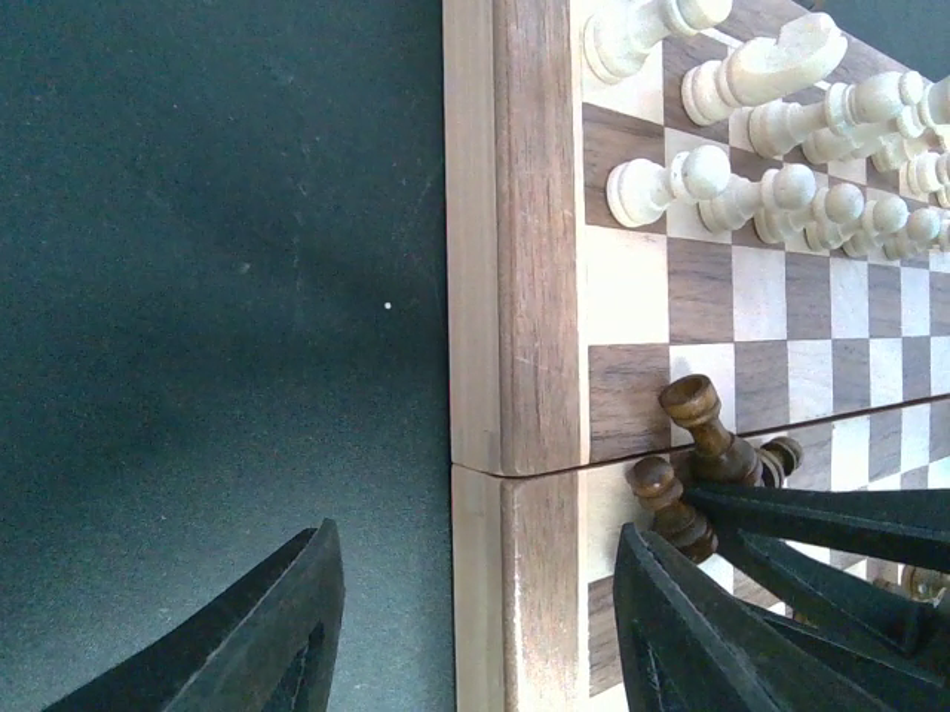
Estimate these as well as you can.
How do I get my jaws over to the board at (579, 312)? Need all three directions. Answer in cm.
2 to the right / 2 up / 6 forward
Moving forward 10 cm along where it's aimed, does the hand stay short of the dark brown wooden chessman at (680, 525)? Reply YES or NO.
NO
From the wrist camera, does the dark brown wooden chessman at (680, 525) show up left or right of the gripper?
right
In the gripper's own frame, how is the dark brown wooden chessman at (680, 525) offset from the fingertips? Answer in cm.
5 to the right / 3 down / 4 forward
